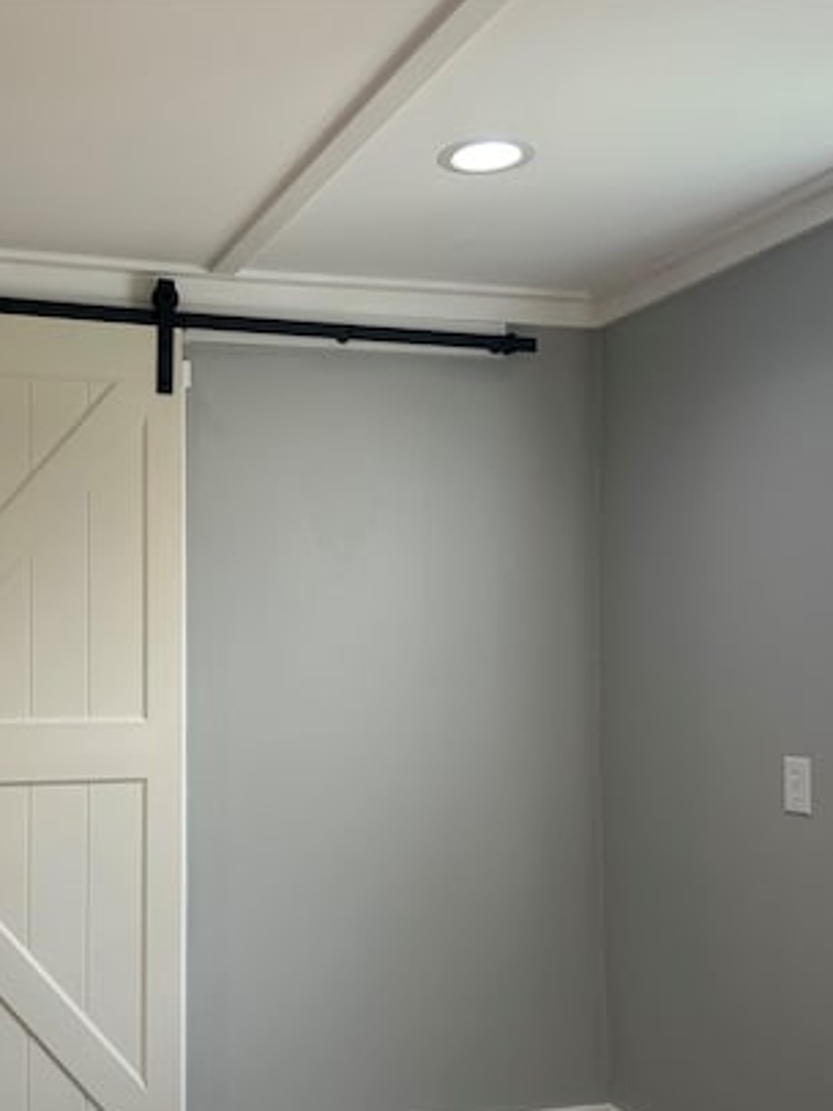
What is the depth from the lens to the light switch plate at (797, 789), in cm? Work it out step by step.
Opposite edges: (797, 755), (797, 816)
Actual size parallel to the image plane ~ 14.3 cm
Size in pixels = 816 - 755 = 61 px
Focal length ~ 1230 px
Depth = focal length * actual size / size in pixels = 1230 * 14.3 / 61 = 288.3 cm
